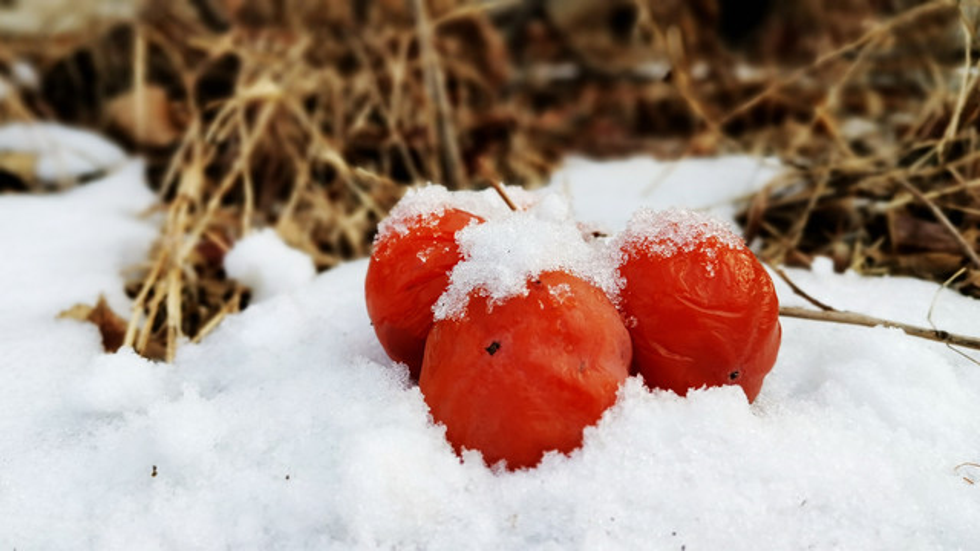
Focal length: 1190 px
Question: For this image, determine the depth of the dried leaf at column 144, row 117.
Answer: Depth: 23.4 inches.

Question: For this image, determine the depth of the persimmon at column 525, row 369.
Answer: Depth: 12.4 inches.

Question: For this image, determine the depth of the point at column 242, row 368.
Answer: Depth: 15.1 inches.

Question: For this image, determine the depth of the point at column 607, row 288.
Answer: Depth: 13.2 inches.

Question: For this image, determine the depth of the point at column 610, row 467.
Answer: Depth: 12.5 inches.

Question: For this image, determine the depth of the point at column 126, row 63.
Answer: Depth: 25.2 inches.

